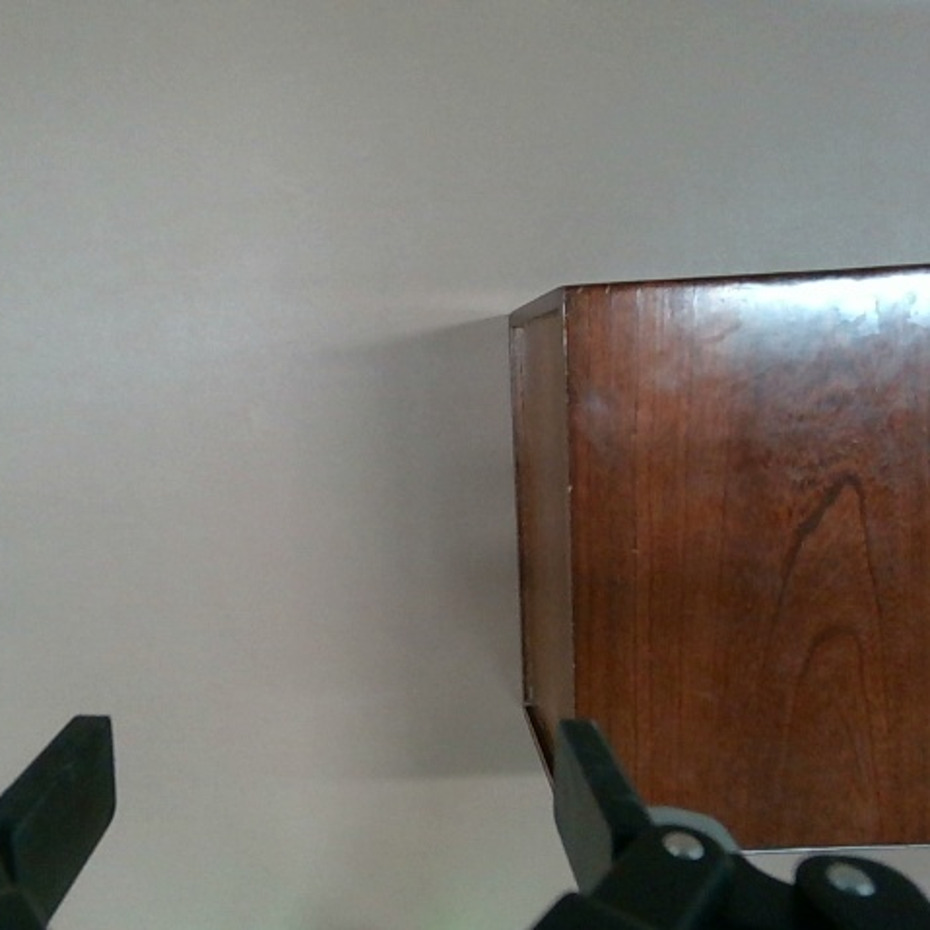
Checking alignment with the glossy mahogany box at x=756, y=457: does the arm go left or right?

right

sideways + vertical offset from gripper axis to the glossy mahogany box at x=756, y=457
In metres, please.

right by 0.220; up by 0.049

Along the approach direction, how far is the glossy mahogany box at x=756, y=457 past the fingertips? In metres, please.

0.261

